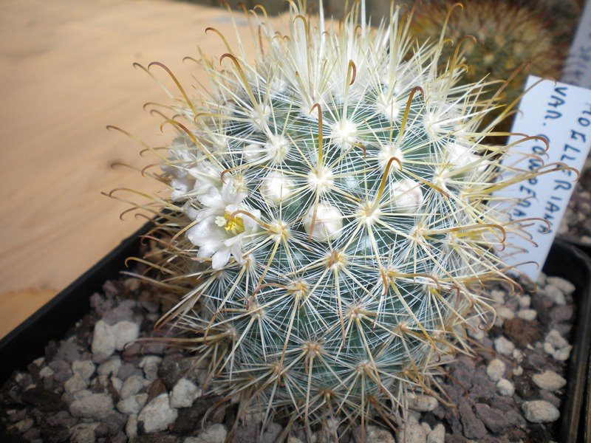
Query: Range to the light gray gravel stone @ <92, 407>? Roughly is fine.
Result: 142 millimeters.
Query: Which sits in front relative to the camera, the small white flower @ <221, 225> or pixel <88, 283>?
Result: The small white flower @ <221, 225>.
Query: What's the range from the camera to pixel <195, 147>? Roughly is fine.
Result: 125 millimeters.
Query: In this picture, how far from the camera is pixel <81, 228>? Roughly is fine.
Result: 188 millimeters.
Query: Please tell me the depth of pixel <309, 227> as seen from the camera. Roughly is fine.
Result: 113 millimeters.
